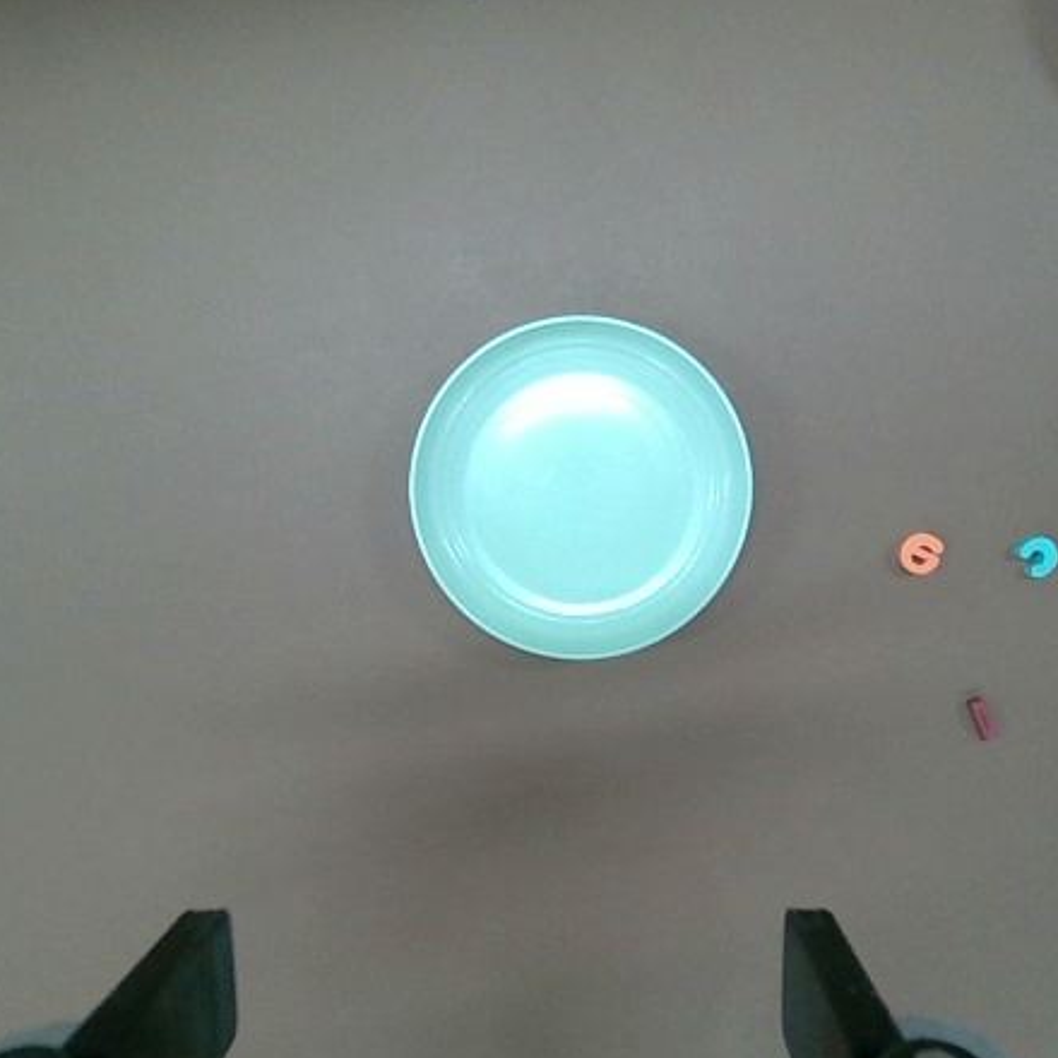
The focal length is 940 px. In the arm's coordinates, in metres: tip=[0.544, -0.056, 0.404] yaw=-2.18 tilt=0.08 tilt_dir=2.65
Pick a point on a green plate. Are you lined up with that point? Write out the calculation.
Green plate: at (583, 484)
Spot straight below the gripper: (546, 567)
Error right in the image ≈ 0.023 m
Error up in the image ≈ 0.050 m
Image right, in the arm's axes = (cos(yaw), sin(yaw)) = (cos(-2.18), sin(-2.18)) = (-0.572, -0.820)
Image up, in the arm's axes = (-sin(yaw), cos(yaw)) = (0.820, -0.572)
Move = error right · image right + error up · image up = 0.023 · (-0.572, -0.820) + 0.050 · (0.820, -0.572) = (0.028, -0.047) m
Goal = tip + move = (0.544, -0.056) + (0.028, -0.047) = (0.572, -0.103) m
Length of the move = √(0.028² + (-0.047)²) = 0.055 m
Lined up (within 0.02 m)? 0.055 ≥ 0.02, so no
